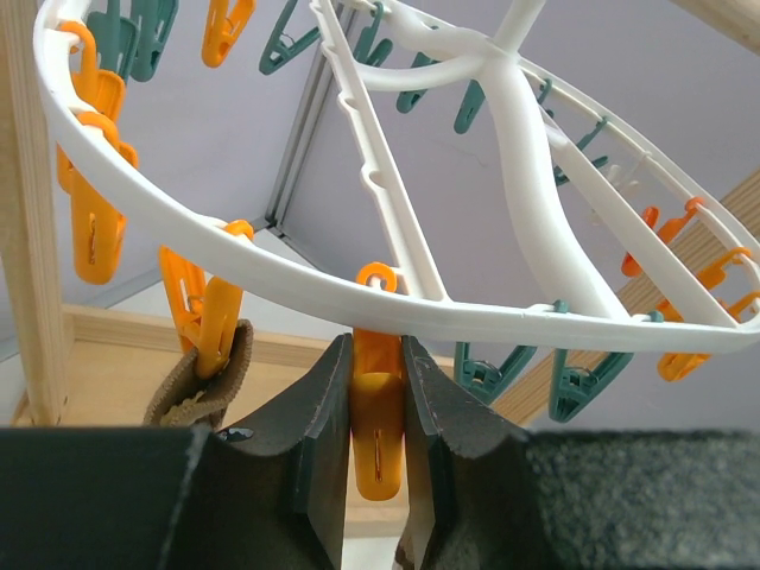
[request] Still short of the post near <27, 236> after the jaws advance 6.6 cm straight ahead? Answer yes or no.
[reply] Yes
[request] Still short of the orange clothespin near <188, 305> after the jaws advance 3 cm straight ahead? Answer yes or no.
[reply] No
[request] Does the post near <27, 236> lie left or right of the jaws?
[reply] Left
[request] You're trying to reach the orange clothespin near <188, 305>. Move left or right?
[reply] Left
